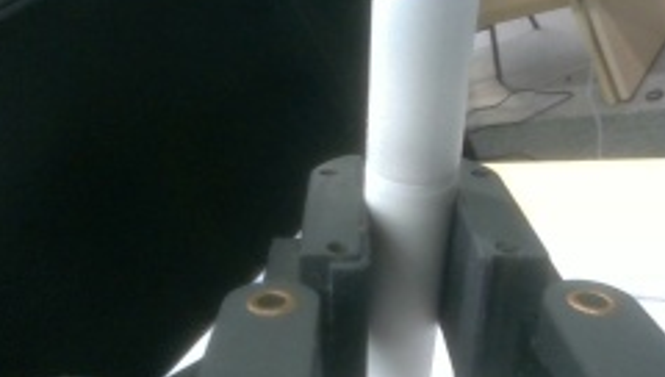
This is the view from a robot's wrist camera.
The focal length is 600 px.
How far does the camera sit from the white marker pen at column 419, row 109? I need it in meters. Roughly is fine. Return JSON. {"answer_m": 0.08}
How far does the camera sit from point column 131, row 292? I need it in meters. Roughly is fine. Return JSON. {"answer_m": 1.30}
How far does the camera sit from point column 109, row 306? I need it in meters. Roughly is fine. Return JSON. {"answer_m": 1.28}
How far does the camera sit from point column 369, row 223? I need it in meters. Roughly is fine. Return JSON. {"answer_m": 0.09}
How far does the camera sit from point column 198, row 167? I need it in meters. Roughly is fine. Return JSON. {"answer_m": 1.38}
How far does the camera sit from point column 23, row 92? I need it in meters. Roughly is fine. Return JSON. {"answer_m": 1.16}
